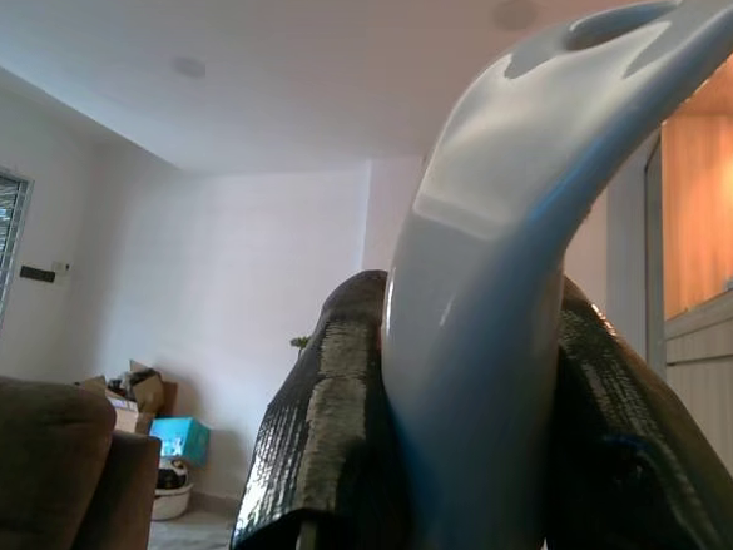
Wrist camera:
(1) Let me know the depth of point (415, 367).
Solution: 2.4 in
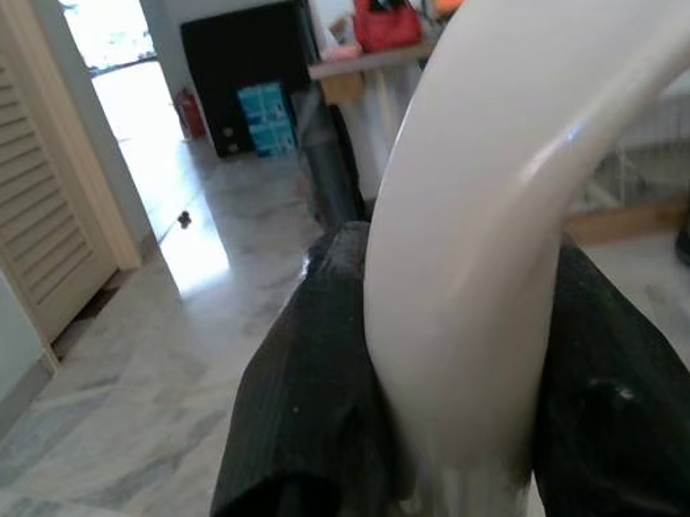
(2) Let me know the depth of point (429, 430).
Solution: 2.5 in
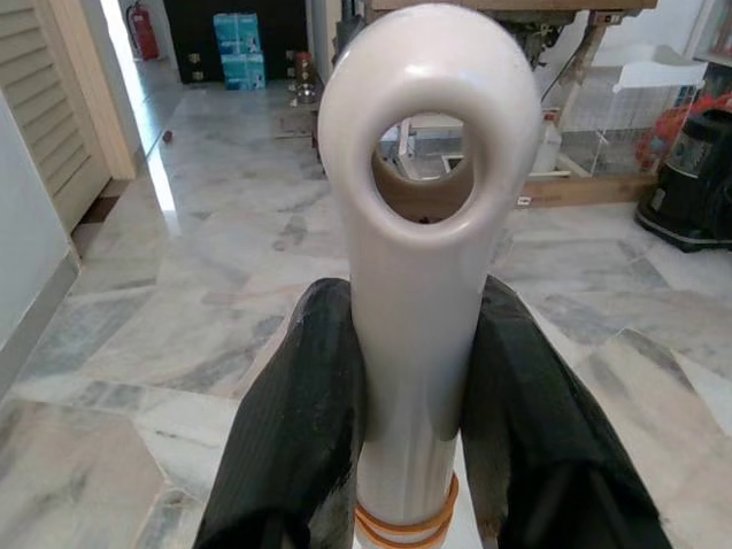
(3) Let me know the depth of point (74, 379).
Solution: 42.6 in
